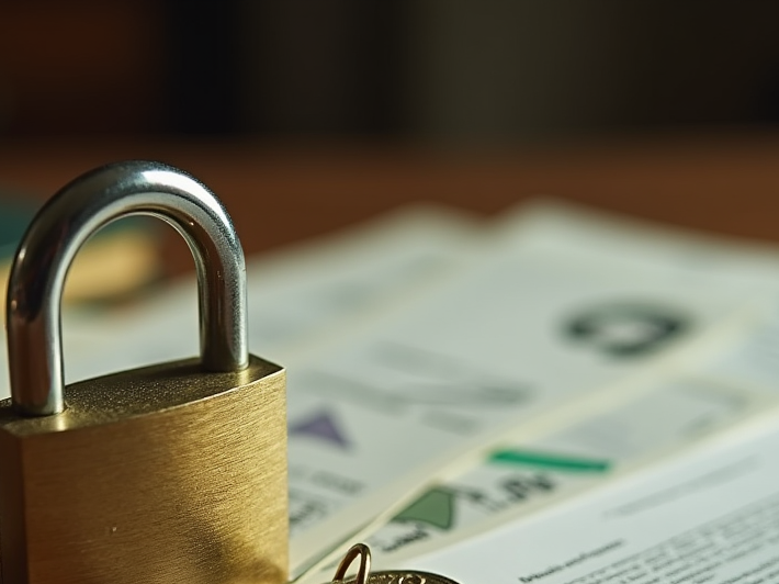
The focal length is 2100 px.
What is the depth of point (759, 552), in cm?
35.8
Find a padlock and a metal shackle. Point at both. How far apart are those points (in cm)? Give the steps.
Padlock: at (126, 446), depth ≈ 31.6 cm
Metal shackle: at (69, 237), depth ≈ 31.1 cm
Difference in the image plane ≈ 3.2 cm
Depth difference = 31.6 − 31.1 = 0.5 cm
Distance = √(difference in the image plane² + depth difference²) = √(3.2² + 0.5²) = 3.2 cm
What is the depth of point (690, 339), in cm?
46.4
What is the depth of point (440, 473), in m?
0.39
